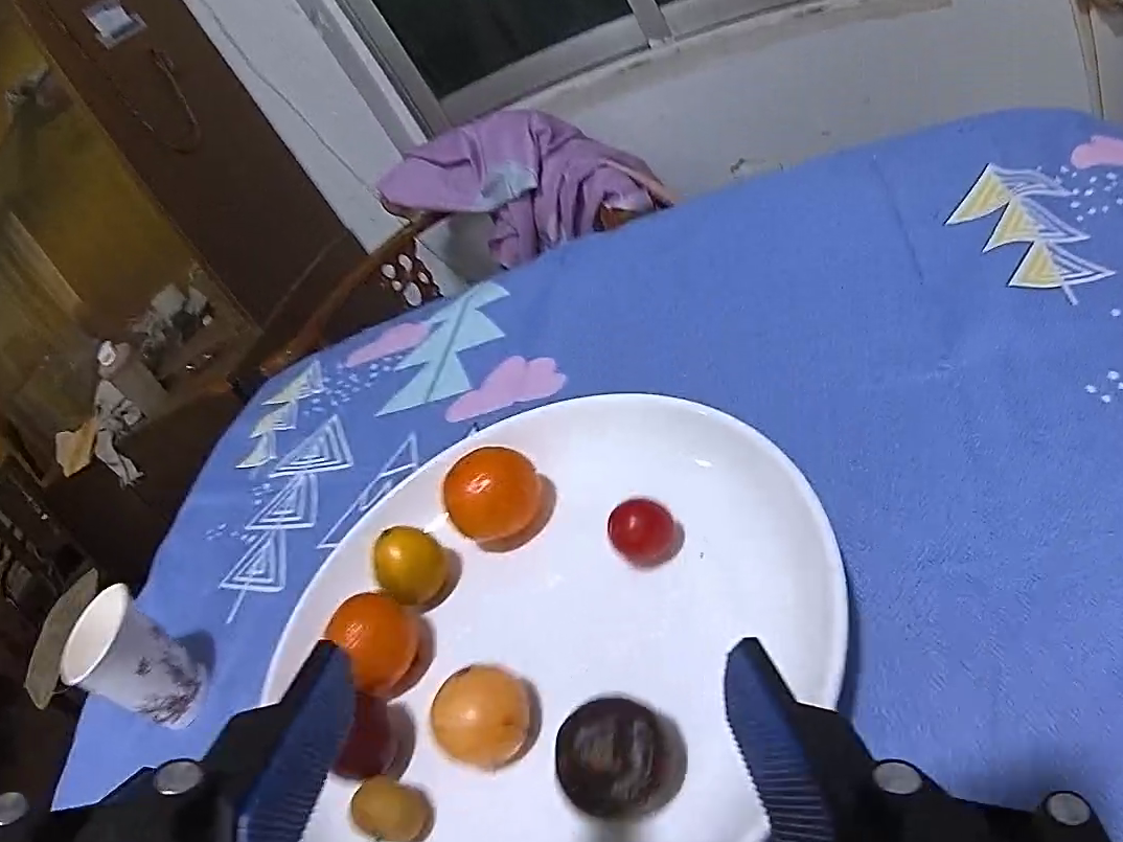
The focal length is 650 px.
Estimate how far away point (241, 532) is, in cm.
48.0
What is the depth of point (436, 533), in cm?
33.3
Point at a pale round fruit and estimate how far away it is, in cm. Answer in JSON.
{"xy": [482, 711], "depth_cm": 22.2}
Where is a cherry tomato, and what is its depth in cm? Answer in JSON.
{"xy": [639, 527], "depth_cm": 25.2}
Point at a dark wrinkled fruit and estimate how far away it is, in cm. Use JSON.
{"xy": [610, 745], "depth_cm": 19.2}
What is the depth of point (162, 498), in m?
1.331
